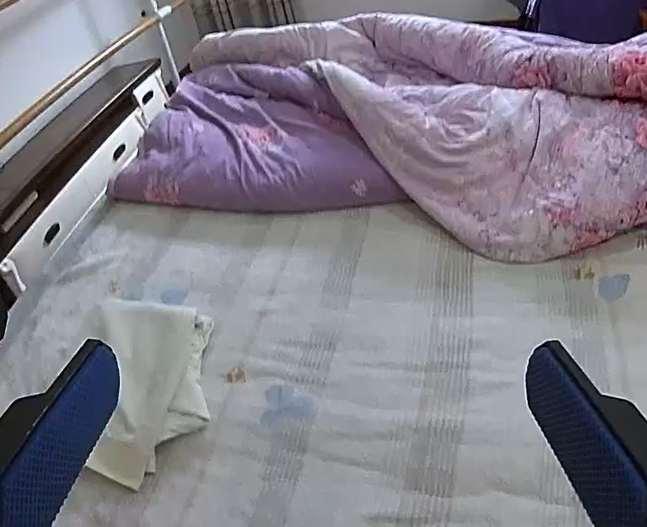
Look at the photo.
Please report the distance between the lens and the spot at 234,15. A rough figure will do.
Around 315 centimetres

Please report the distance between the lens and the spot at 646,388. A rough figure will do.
Around 65 centimetres

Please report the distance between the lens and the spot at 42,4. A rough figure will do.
Around 201 centimetres

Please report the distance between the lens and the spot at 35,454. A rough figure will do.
Around 9 centimetres

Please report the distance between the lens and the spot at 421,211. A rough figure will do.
Around 105 centimetres

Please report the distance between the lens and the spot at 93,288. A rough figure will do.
Around 104 centimetres

